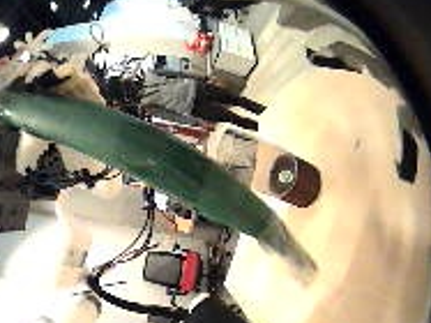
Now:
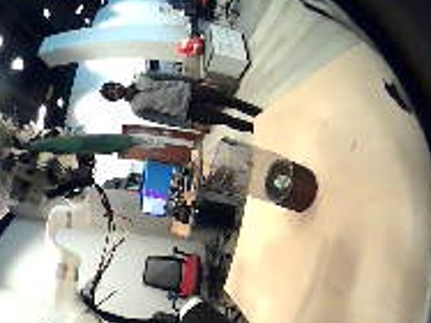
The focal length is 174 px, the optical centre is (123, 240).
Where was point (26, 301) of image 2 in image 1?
[25, 293]
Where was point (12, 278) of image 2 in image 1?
[12, 269]
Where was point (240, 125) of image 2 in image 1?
[245, 123]
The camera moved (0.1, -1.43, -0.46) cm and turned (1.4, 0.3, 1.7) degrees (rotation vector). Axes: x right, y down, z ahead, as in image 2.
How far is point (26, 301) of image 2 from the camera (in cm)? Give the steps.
Same point in image 1: (25, 293)
Lens distortion: too large to triangulate
Depth by eye ≈ 196.2 cm
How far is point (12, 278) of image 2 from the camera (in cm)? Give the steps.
Same point in image 1: (12, 269)
Lens distortion: too large to triangulate
Depth by eye ≈ 221.3 cm
